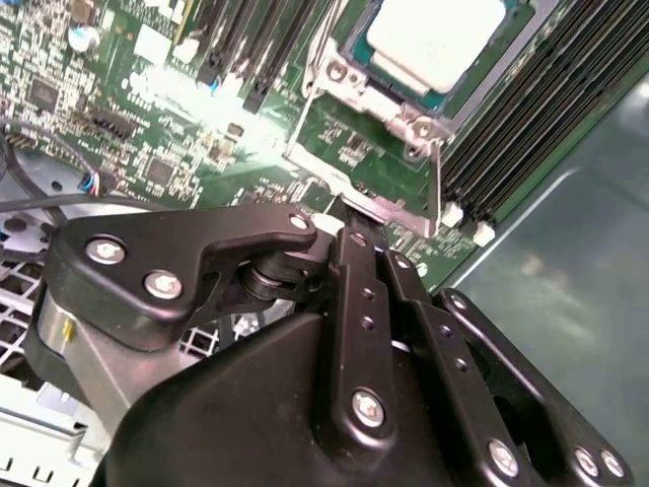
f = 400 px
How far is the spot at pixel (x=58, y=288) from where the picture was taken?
approximately 6.7 centimeters
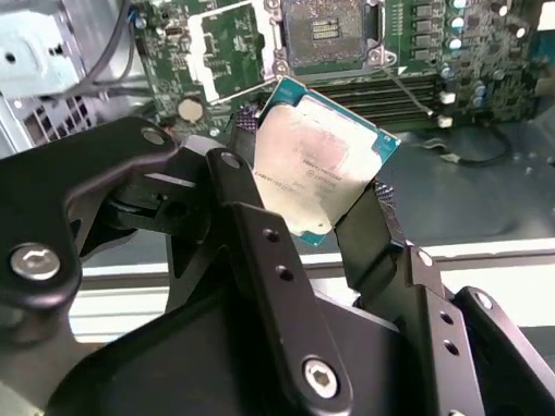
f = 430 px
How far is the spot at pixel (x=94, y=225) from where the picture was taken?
approximately 9.8 centimeters
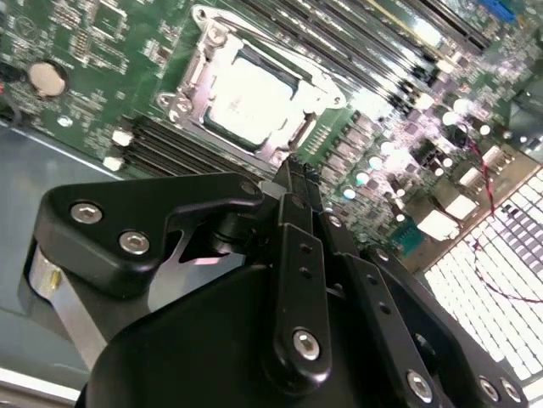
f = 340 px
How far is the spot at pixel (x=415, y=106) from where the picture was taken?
approximately 19.8 centimeters
